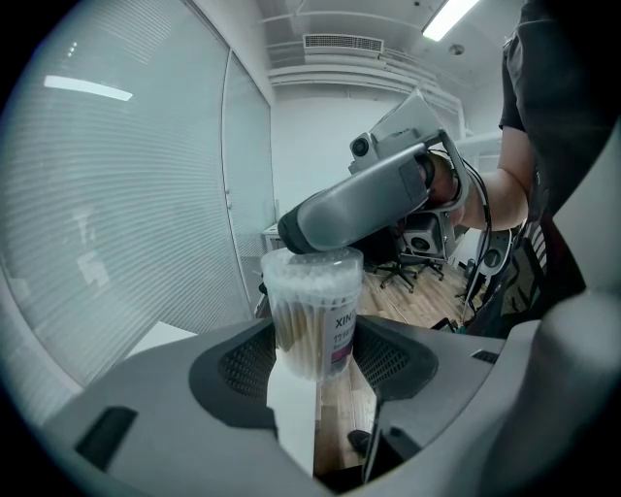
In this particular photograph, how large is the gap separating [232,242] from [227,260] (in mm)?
135

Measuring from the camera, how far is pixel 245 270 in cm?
110.8

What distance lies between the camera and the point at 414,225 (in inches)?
4.45

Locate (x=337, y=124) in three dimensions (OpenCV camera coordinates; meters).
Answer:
(0.351, -1.677, 1.635)

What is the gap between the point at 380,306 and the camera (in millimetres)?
1381

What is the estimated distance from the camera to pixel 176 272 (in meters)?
0.499

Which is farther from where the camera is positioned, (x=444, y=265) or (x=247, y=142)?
(x=444, y=265)

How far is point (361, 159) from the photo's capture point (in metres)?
0.127

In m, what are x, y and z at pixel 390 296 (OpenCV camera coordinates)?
(0.902, 0.560, 1.507)

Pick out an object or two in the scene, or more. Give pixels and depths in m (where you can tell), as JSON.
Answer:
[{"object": "cotton swab container", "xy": [312, 325], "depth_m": 0.067}, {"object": "translucent lid", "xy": [312, 264]}, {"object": "label", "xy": [343, 335], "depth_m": 0.072}]

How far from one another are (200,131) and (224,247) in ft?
2.268

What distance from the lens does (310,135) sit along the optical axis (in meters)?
1.657

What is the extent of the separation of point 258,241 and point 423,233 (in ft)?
4.671

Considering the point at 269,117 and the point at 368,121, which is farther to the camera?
the point at 368,121

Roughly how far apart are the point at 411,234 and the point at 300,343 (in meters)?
0.123

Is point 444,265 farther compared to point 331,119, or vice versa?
point 444,265

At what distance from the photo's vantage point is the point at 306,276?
0.067 meters

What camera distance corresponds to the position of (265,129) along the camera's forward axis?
1387mm
